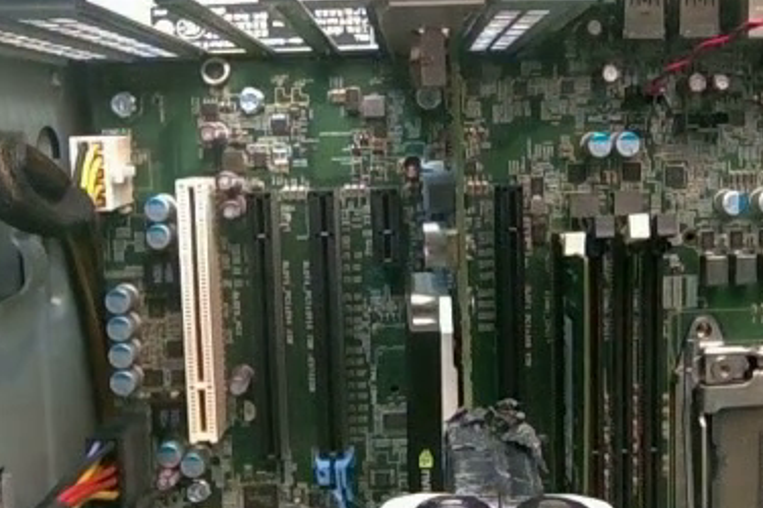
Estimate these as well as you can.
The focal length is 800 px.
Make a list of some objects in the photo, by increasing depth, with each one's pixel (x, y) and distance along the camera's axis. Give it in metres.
- white PCI slot: [202, 305]; 0.257 m
- blue silver capacitor: [161, 208]; 0.259 m
- blue silver capacitor: [159, 236]; 0.260 m
- blue silver capacitor: [123, 328]; 0.261 m
- blue silver capacitor: [123, 354]; 0.261 m
- blue silver capacitor: [125, 383]; 0.262 m
- blue silver capacitor: [169, 454]; 0.265 m
- black memory slot: [265, 275]; 0.265 m
- black memory slot: [509, 234]; 0.266 m
- black memory slot: [324, 257]; 0.267 m

